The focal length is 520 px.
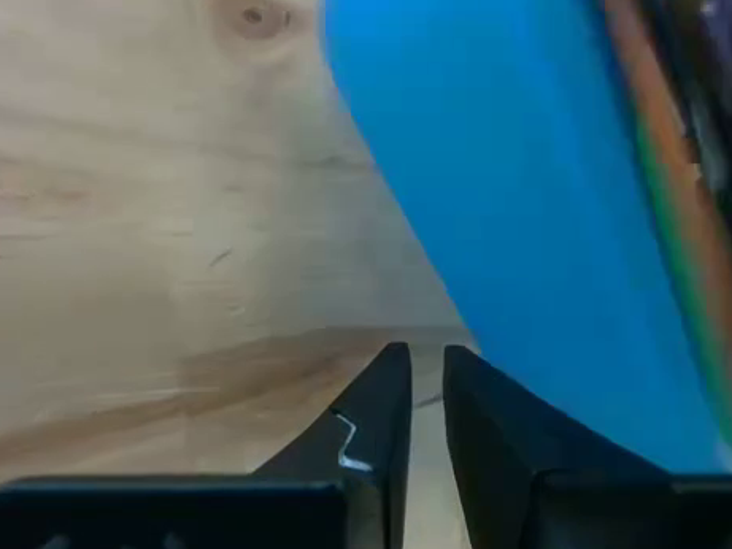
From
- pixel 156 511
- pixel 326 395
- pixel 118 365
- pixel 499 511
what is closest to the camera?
pixel 156 511

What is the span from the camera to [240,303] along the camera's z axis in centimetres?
10.0

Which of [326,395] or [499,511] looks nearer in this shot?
[499,511]

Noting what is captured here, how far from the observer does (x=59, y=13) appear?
0.081 metres

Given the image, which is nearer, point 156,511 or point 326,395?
point 156,511

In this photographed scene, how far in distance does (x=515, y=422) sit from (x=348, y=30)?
0.271 ft

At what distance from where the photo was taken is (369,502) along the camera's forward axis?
0.034 m

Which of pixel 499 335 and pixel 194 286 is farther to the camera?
pixel 499 335

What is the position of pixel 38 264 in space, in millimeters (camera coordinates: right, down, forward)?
(-52, -2, 82)

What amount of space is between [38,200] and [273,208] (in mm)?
39

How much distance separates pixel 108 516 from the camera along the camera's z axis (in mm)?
35

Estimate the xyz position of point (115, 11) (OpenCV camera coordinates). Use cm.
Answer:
(-4.1, -4.3, 8.5)

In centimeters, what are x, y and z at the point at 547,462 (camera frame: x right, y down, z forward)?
(2.1, 2.2, 5.9)

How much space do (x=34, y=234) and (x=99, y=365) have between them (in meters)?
0.024

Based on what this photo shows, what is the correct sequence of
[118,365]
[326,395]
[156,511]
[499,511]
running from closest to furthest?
[156,511]
[499,511]
[118,365]
[326,395]

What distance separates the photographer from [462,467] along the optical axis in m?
0.085

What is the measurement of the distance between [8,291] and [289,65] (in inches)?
2.49

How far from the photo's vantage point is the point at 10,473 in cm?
8.2

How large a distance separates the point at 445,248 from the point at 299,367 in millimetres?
44

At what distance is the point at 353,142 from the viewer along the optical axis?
110 millimetres

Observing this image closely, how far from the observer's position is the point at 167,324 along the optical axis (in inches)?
3.66

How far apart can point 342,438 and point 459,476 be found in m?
0.033

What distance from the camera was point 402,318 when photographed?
120 mm
